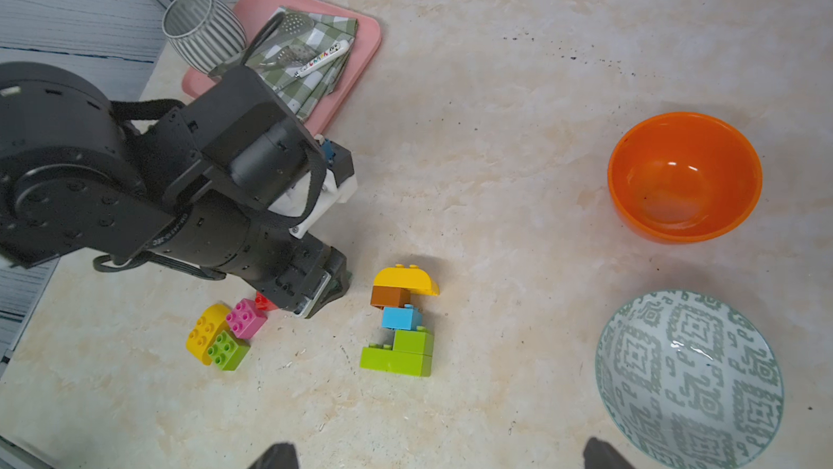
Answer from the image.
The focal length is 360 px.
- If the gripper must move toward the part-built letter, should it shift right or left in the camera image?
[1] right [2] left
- 2
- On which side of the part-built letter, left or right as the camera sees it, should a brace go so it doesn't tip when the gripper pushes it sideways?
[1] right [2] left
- 2
